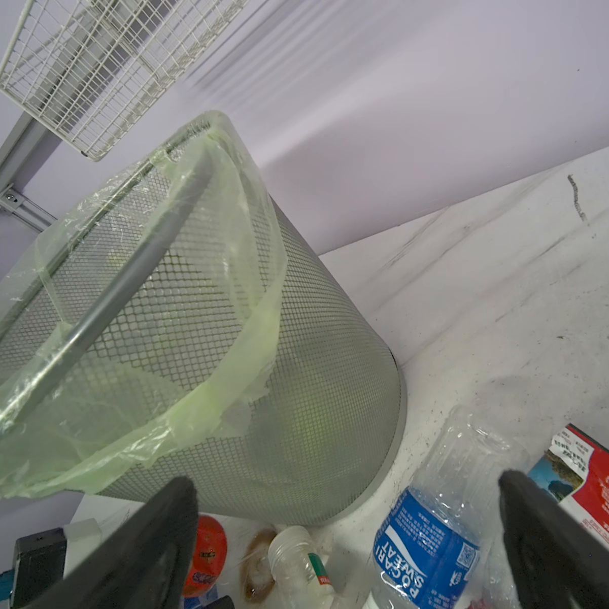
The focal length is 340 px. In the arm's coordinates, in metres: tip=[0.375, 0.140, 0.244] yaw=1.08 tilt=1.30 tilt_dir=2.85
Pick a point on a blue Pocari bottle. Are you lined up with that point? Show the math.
Blue Pocari bottle: at (438, 531)
Spot straight below the gripper: (535, 592)
Error right in the image ≈ -0.039 m
Error up in the image ≈ 0.026 m
Image right, in the arm's axes = (cos(yaw), sin(yaw)) = (cos(1.08), sin(1.08)) = (0.471, 0.882)
Image up, in the arm's axes = (-sin(yaw), cos(yaw)) = (-0.882, 0.471)
Move = error right · image right + error up · image up = -0.039 · (0.471, 0.882) + 0.026 · (-0.882, 0.471) = (-0.041, -0.022) m
New position = tip + move = (0.375, 0.140) + (-0.041, -0.022) = (0.334, 0.118) m
Distance to move = √((-0.041)² + (-0.022)²) = 0.047 m
Lined up (within 0.02 m)? 0.047 ≥ 0.02, so no
